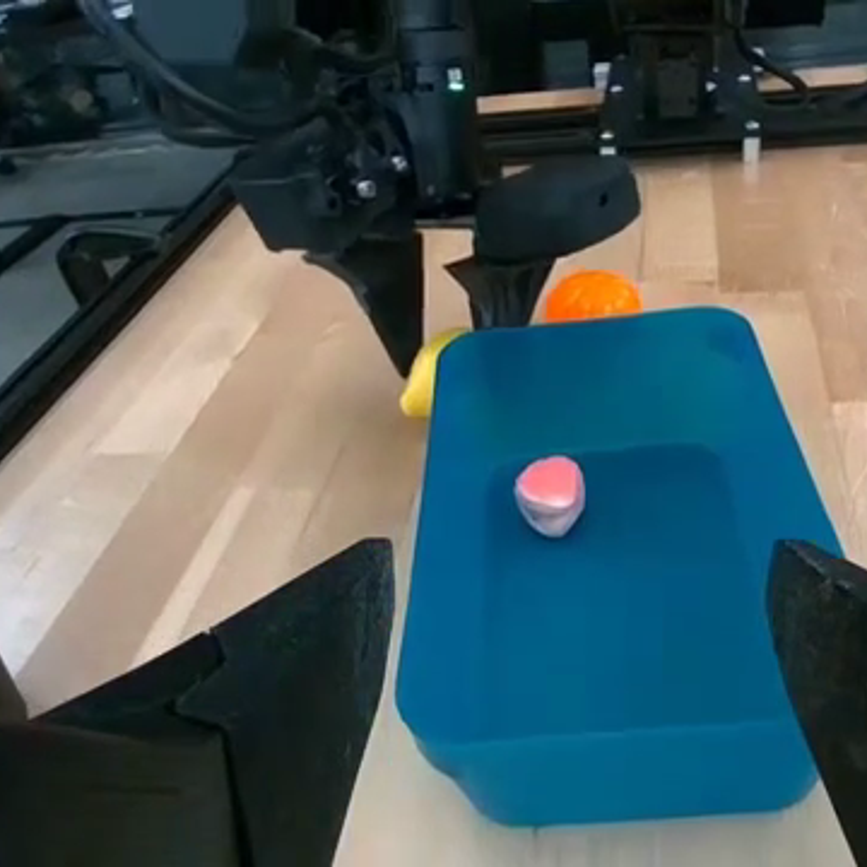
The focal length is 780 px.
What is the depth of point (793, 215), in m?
0.51
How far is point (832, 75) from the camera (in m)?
0.65
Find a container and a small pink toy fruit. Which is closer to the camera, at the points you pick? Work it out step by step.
Container: pixel (591, 694), depth ≈ 26.7 cm
Small pink toy fruit: pixel (547, 490), depth ≈ 31.1 cm
Depths: 26.7 < 31.1
Answer: container
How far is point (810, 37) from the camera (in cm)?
80.9
